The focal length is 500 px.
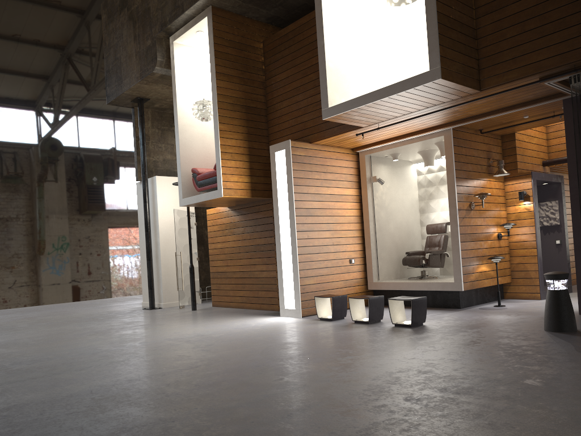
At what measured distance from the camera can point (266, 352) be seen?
18.8 ft

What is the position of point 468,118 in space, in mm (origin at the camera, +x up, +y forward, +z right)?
(1955, 7879, 2798)

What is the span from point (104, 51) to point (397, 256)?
8.68 m

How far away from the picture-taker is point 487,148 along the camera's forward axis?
905cm

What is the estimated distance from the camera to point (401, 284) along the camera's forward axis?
30.0ft

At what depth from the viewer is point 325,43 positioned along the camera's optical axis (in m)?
7.39

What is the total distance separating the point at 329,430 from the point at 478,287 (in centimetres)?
621

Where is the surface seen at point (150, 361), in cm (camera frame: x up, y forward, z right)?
(-133, 563, -157)

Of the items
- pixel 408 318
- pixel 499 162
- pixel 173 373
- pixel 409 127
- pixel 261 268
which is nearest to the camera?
pixel 173 373

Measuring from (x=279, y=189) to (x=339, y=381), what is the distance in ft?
17.0

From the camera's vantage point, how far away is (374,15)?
819cm

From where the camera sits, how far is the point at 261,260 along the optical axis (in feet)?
33.5

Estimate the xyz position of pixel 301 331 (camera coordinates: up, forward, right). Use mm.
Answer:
(-1254, 7155, 158)

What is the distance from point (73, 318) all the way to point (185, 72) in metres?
5.82

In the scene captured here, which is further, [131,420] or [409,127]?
[409,127]

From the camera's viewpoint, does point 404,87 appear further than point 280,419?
Yes

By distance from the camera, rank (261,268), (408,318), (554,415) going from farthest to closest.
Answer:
(261,268), (408,318), (554,415)

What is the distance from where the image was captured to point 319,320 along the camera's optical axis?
8172 mm

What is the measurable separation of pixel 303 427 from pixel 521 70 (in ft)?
17.1

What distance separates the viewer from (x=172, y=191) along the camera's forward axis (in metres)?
12.5

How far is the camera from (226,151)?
30.3ft

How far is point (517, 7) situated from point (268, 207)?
545cm

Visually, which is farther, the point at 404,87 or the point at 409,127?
the point at 409,127
